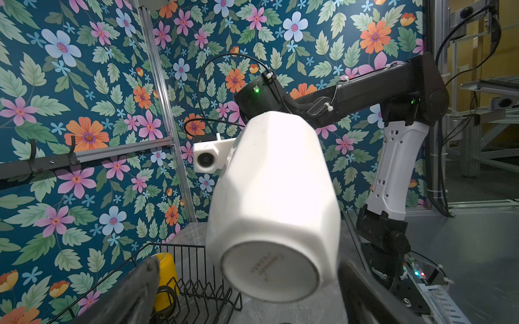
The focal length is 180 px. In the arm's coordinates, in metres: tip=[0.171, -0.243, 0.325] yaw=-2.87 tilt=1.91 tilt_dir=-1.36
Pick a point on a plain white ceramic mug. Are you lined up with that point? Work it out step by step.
Plain white ceramic mug: at (274, 225)
Spot straight below the gripper: (247, 268)
Offset right in the image ≈ 0.016 m
Offset up in the image ≈ -0.017 m, after correcting for the viewing angle (in raw pixels, the point is above the landing spot)
Image right, in the arm's axes = (cos(yaw), sin(yaw)) = (cos(-2.87), sin(-2.87)) = (-0.963, -0.268)
Image up, in the arm's axes = (-sin(yaw), cos(yaw)) = (0.268, -0.963)
Move = offset right · image right + offset up · image up = 0.016 · (-0.963, -0.268) + (-0.017) · (0.268, -0.963) = (-0.020, 0.012) m
Target = tip + move = (0.171, -0.243) + (-0.020, 0.012) = (0.151, -0.231) m
Distance to move = √((-0.020)² + 0.012²) = 0.023 m
Lined up (within 0.02 m)? 0.023 ≥ 0.02, so no
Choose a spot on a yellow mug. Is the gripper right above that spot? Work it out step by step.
Yellow mug: at (168, 270)
Spot straight below the gripper: (247, 268)
Offset right in the image ≈ -0.231 m
Offset up in the image ≈ 0.316 m
Image right, in the arm's axes = (cos(yaw), sin(yaw)) = (cos(-2.87), sin(-2.87)) = (-0.963, -0.268)
Image up, in the arm's axes = (-sin(yaw), cos(yaw)) = (0.268, -0.963)
Move = offset right · image right + offset up · image up = -0.231 · (-0.963, -0.268) + 0.316 · (0.268, -0.963) = (0.307, -0.242) m
Target = tip + move = (0.171, -0.243) + (0.307, -0.242) = (0.478, -0.485) m
Distance to move = √(0.307² + (-0.242)²) = 0.391 m
Lined up (within 0.02 m)? 0.391 ≥ 0.02, so no
